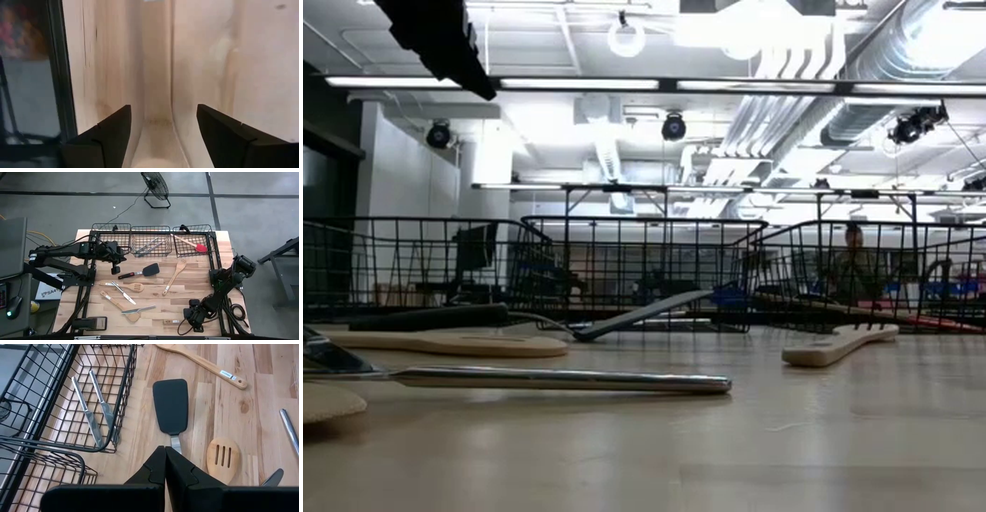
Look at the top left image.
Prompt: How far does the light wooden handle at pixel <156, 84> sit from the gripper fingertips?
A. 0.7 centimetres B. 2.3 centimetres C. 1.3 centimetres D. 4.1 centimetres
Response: B

